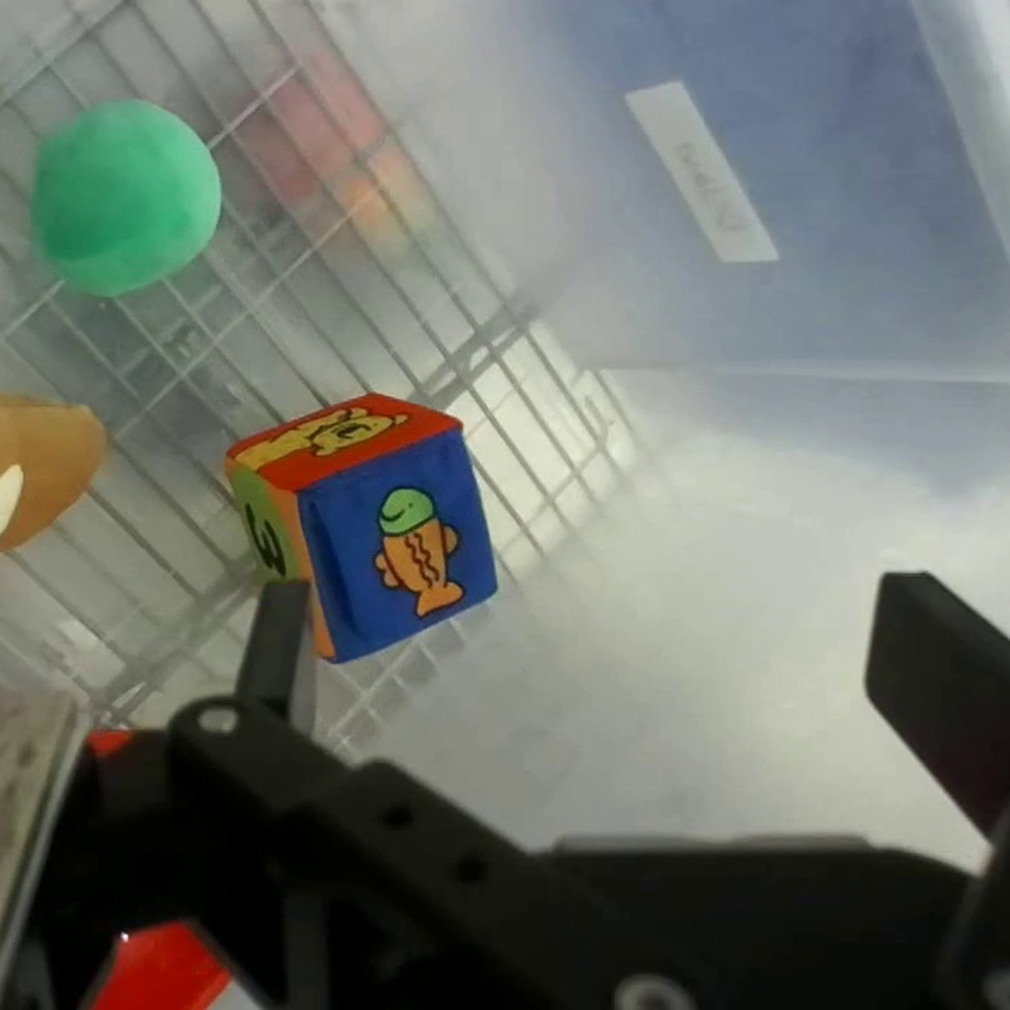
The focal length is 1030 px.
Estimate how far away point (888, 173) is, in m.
0.285
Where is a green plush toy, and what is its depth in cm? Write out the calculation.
Location: (128, 173)
Edges: (42, 252), (201, 142)
Size in the image = √((201 − 42)² + (252 − 142)²) = 193 px
True size ≈ 6.4 cm
Depth = focal length × true size ÷ size in the image = 1030 × 6.4 ÷ 193 = 34.2 cm
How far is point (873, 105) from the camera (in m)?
0.271
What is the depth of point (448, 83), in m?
0.404
